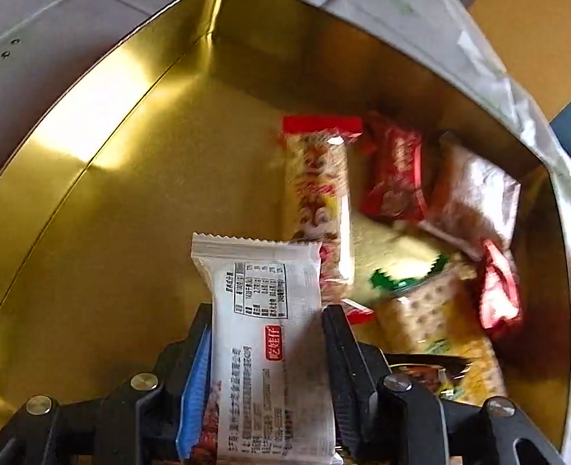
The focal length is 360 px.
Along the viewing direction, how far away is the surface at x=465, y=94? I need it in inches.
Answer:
8.2 in
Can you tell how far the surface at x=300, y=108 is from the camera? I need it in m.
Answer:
0.216 m
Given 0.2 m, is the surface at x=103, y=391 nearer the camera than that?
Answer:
Yes
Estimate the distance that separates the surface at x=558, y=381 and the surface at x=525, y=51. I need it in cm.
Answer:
90.6 cm
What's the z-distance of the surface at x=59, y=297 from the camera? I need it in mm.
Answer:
129 mm
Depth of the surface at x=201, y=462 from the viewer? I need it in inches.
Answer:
3.3 in
